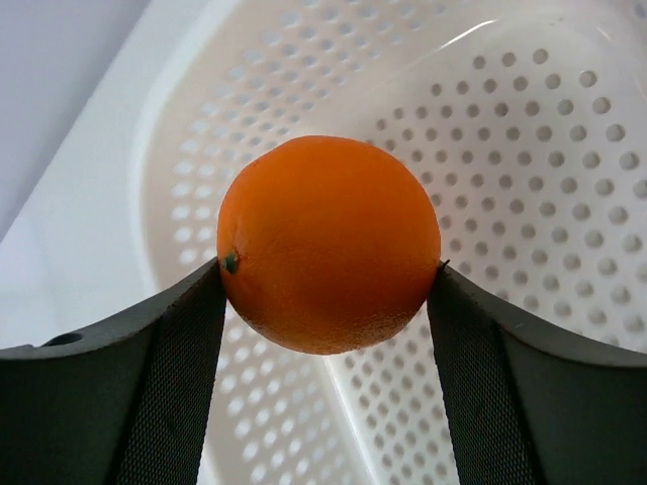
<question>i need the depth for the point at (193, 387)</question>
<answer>About 112 millimeters</answer>
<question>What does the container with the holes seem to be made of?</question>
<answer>It seems to be made of white plastic.</answer>
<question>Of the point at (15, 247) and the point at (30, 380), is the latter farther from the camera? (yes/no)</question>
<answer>No</answer>
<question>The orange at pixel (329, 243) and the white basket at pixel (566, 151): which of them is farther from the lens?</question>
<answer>The white basket</answer>
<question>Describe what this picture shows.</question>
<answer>Two black gripper fingers hold a round orange fruit over a white basket with many small holes.</answer>
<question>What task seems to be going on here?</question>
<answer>moving an orange into or out of a basket</answer>
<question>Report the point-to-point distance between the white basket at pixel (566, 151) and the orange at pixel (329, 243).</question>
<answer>About 128 millimeters</answer>
